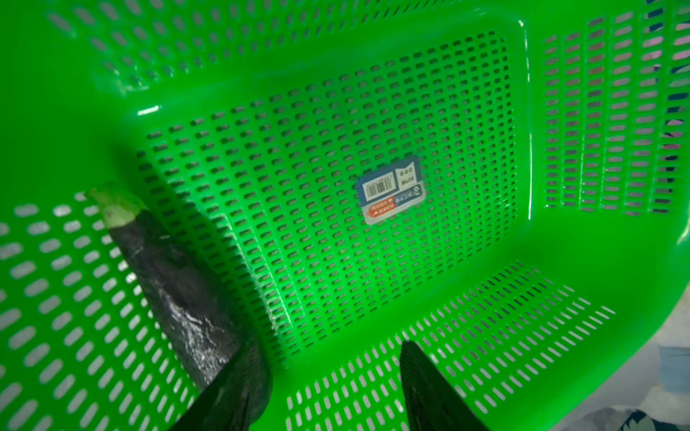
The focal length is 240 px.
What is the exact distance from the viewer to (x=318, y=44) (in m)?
0.149

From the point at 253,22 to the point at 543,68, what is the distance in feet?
0.781

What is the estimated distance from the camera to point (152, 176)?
0.435ft

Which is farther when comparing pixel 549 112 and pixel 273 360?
pixel 549 112

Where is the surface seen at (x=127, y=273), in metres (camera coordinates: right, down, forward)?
(-0.125, 0.031, 0.132)

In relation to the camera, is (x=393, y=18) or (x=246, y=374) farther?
(x=393, y=18)

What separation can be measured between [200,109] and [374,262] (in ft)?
0.517

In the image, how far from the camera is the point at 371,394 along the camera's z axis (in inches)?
6.89

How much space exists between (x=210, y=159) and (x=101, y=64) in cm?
5.9

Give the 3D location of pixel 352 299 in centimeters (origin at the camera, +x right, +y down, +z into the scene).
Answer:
(0.5, 6.5, 20.1)

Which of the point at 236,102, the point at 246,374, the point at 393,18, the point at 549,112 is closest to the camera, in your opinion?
the point at 246,374

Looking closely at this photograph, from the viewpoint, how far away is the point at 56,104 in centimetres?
9.9

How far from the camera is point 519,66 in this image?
221 mm

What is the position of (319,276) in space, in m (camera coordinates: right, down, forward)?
(-0.021, 0.044, 0.185)

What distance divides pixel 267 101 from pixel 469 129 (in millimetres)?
170

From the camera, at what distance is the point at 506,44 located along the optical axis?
210 mm

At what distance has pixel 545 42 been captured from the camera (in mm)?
209

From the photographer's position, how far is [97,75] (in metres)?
0.108

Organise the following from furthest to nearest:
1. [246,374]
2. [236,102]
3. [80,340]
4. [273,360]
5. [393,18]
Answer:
[273,360] → [393,18] → [236,102] → [80,340] → [246,374]

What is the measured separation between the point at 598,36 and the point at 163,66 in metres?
0.288

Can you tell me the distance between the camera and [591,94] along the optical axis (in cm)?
19.6

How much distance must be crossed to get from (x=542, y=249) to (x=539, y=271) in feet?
0.074

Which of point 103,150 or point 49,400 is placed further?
point 103,150
